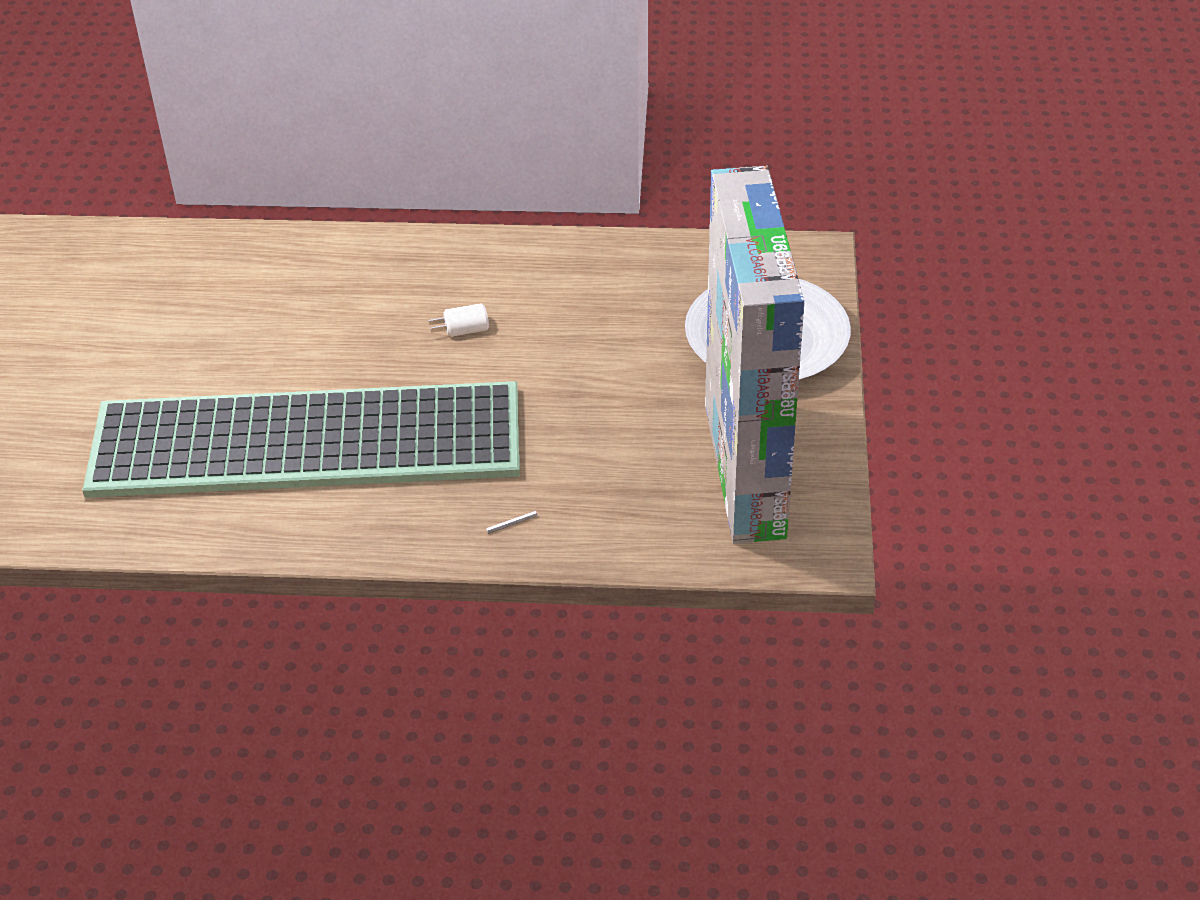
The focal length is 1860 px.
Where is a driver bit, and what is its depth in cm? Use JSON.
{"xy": [511, 522], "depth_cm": 181.4}
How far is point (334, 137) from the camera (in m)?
3.342
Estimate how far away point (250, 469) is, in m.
1.856
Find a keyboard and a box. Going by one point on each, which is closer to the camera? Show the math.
Keyboard: pixel (304, 439), depth ~ 188.9 cm
Box: pixel (752, 352), depth ~ 162.0 cm
Depths: 162.0 < 188.9
Answer: box
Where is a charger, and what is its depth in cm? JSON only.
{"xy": [462, 320], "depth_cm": 200.2}
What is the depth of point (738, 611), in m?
2.744
